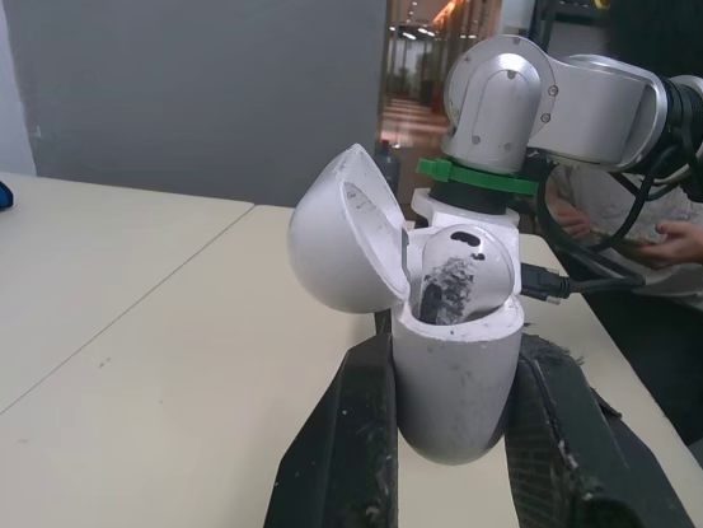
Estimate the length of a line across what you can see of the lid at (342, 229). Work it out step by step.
Real size ≈ 1.9 cm
Edges: (289, 232), (402, 226)
Size in pixels = √((402 − 289)² + (232 − 226)²) = 113 px
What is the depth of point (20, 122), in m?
0.710
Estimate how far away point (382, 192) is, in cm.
8.6
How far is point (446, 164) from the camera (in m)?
0.283
